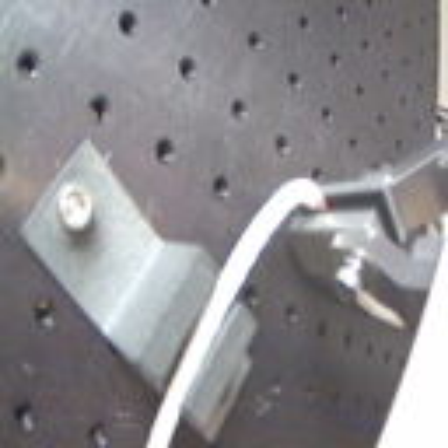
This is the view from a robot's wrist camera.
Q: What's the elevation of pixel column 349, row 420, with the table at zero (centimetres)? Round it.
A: 0
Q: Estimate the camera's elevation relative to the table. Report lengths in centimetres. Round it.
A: 11
